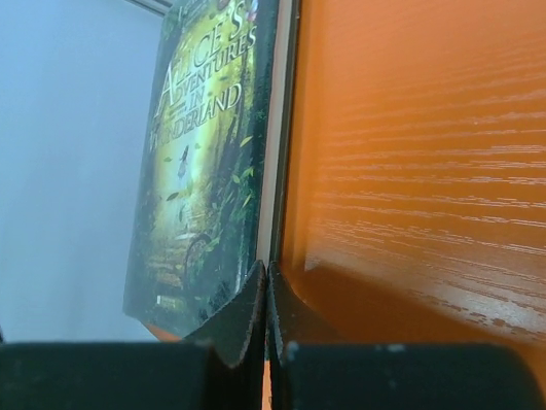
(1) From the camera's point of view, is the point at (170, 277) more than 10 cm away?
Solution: Yes.
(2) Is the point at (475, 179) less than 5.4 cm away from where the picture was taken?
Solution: No.
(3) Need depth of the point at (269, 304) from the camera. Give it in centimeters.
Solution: Approximately 10.8 cm.
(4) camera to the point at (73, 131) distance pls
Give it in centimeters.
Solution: The camera is 70.2 cm from the point at (73, 131).
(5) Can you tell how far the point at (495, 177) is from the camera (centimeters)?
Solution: Its depth is about 9.8 cm.
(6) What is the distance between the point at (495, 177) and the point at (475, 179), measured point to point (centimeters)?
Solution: It comes to 0.5 cm.
